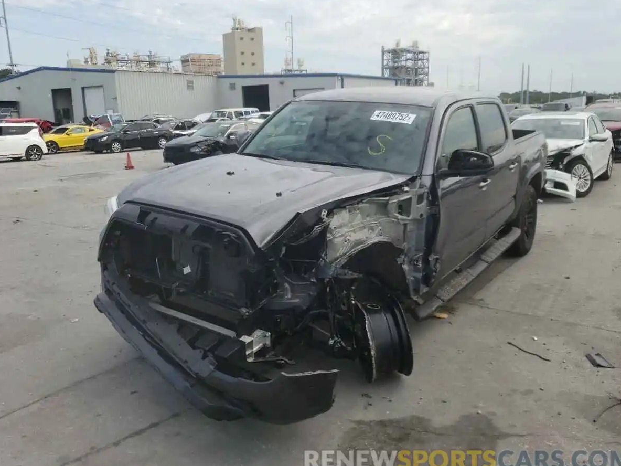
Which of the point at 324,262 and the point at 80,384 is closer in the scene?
the point at 324,262

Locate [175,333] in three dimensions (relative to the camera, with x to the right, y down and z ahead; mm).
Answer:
(-807, 603, 3293)

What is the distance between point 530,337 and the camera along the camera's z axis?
4713mm

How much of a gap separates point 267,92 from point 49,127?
2362cm

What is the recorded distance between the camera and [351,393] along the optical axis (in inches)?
150

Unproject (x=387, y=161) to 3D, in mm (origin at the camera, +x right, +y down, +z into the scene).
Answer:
(593, -544, 4208)

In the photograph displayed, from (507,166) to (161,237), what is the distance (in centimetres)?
389

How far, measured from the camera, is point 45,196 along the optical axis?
1207cm

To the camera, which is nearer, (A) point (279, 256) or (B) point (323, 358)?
(A) point (279, 256)

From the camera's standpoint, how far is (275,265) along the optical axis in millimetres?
3004

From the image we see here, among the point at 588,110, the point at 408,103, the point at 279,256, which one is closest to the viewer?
the point at 279,256

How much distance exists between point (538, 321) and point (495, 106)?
237 cm

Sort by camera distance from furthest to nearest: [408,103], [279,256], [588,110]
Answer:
[588,110] > [408,103] > [279,256]

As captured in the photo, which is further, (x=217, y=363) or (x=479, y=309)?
(x=479, y=309)

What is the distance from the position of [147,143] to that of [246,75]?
83.6 feet

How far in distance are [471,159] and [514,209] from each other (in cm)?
242

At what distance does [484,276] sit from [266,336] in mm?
4078

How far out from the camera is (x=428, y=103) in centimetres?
464

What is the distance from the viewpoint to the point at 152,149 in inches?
1091

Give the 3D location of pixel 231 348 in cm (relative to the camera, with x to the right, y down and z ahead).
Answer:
(-44, 64, 305)

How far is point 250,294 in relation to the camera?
296 cm

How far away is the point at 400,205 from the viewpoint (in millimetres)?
3865

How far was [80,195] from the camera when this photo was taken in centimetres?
1214
